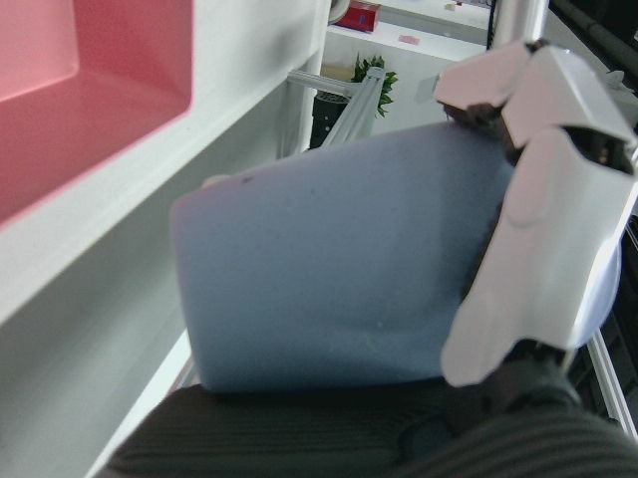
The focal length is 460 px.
Which one is more in the foreground, point (609, 254) or the box at (90, 90)?
Answer: point (609, 254)
How far away does point (345, 366) sit from the point where this was shot? I need it in centimetres. No need to be exact. Number only.
Answer: 10
